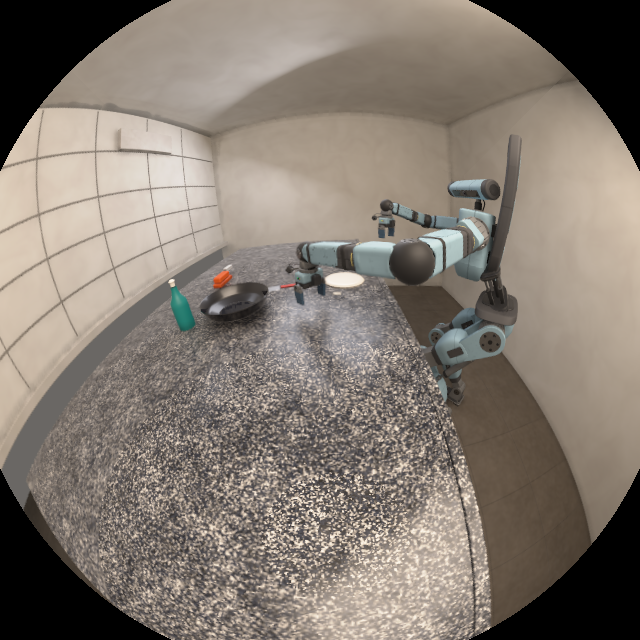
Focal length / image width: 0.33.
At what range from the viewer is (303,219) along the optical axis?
274.0 cm

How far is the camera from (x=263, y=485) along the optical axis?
0.29m

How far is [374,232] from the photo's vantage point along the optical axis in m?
2.78

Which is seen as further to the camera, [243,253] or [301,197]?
[301,197]

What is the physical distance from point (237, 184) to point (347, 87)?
197.4 cm

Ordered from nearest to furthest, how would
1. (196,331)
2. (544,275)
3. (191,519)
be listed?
(191,519)
(196,331)
(544,275)

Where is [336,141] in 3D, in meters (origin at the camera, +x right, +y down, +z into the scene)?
(0.219, -2.366, 2.115)

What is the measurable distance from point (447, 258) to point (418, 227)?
278.8 cm

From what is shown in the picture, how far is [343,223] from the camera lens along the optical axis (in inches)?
108.00

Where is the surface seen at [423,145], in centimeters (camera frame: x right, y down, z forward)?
(144.1, -242.9, 200.0)

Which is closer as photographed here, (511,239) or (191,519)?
(191,519)

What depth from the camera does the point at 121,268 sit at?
1139 millimetres

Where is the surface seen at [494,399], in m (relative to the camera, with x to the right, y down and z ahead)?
(1.422, 0.648, 1.235)

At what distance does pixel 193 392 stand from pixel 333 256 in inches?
20.72

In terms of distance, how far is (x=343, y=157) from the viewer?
2238 mm

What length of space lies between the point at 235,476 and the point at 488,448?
154.3 cm

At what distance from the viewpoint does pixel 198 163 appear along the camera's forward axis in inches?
75.11

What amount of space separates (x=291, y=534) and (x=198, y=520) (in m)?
0.17

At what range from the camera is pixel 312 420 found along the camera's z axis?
40.9 centimetres

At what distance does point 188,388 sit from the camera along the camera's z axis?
48.6cm

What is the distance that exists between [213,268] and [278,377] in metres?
1.36

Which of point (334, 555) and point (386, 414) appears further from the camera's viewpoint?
point (386, 414)

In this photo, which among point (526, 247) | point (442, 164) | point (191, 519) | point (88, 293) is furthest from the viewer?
point (442, 164)
